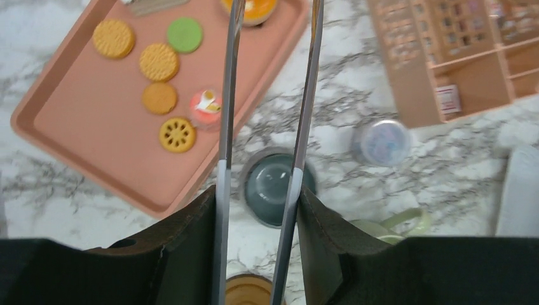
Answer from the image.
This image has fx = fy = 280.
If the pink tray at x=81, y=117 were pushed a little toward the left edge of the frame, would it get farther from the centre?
yes
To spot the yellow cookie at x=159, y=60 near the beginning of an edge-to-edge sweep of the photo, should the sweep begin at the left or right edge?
left
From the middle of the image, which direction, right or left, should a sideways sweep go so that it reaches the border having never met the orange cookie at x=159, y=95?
right
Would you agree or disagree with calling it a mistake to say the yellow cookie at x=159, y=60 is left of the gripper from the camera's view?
disagree
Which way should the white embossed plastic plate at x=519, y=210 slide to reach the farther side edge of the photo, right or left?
left
